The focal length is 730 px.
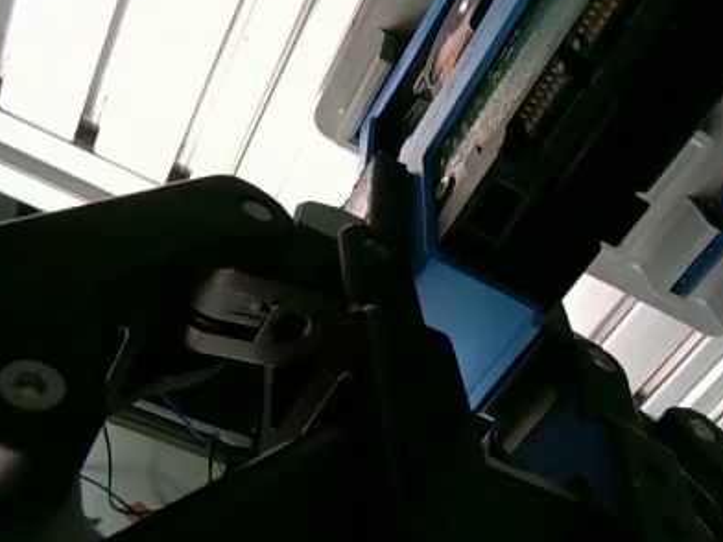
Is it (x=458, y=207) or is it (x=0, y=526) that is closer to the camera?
(x=0, y=526)

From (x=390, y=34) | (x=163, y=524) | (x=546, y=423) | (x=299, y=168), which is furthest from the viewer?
(x=299, y=168)

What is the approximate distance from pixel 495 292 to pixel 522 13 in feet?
0.179

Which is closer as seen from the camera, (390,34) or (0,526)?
(0,526)

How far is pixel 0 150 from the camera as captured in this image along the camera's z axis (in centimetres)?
30.6

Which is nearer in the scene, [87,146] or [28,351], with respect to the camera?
[28,351]

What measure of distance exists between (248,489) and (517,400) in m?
0.068

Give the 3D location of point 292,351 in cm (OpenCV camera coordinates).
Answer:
(-1.0, 1.2, 10.9)

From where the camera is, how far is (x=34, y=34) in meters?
0.280

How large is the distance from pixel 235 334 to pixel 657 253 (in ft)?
0.747

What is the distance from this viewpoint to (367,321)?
0.304 ft

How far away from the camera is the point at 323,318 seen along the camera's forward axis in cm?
11.0

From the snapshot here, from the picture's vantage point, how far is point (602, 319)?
325mm

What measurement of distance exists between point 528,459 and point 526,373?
19 millimetres

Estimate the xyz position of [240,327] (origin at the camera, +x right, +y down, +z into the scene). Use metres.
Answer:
(-0.018, 0.008, 0.108)

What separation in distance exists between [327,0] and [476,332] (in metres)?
0.179

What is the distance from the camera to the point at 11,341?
0.074m

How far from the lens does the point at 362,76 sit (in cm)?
26.4

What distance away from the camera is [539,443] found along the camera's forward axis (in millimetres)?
114

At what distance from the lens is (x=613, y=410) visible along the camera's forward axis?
0.355 ft

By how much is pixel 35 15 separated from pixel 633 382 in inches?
11.71

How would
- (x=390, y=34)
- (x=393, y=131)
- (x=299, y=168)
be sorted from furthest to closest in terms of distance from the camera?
1. (x=299, y=168)
2. (x=390, y=34)
3. (x=393, y=131)

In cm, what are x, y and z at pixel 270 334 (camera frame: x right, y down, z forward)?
(-1.3, 0.9, 10.9)
